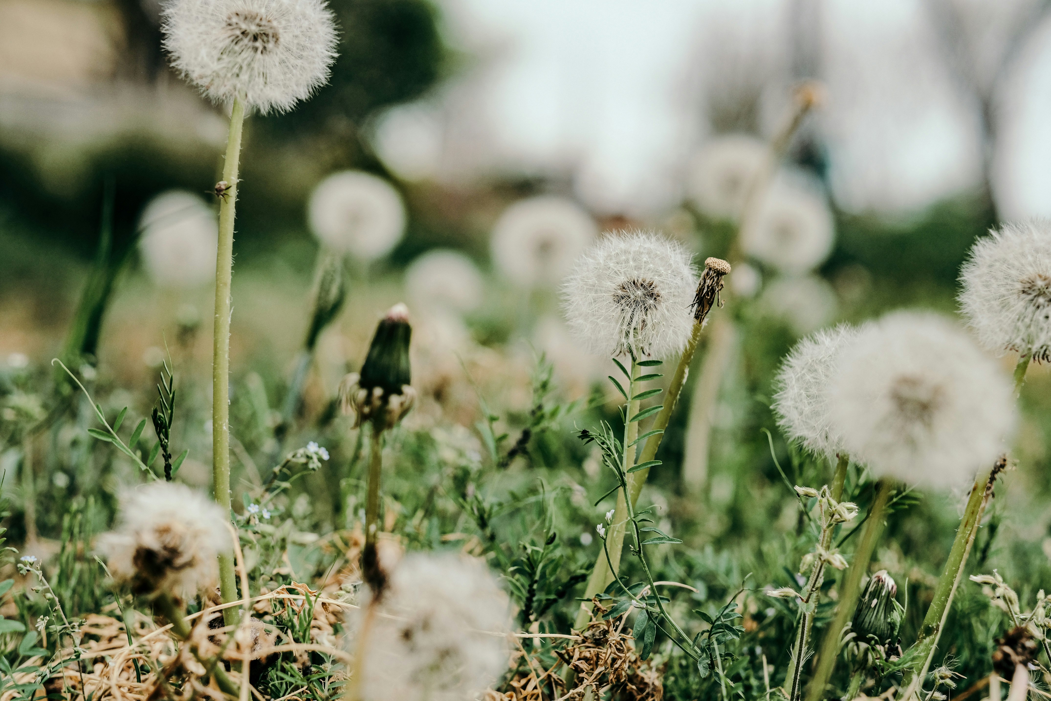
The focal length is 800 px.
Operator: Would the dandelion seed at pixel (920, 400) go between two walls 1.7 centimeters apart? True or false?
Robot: False
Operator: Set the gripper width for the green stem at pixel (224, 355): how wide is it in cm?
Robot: Around 0.3 centimeters
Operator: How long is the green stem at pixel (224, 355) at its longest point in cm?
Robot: Around 14.3 centimeters
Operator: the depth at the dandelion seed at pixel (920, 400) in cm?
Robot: Around 18.2 centimeters
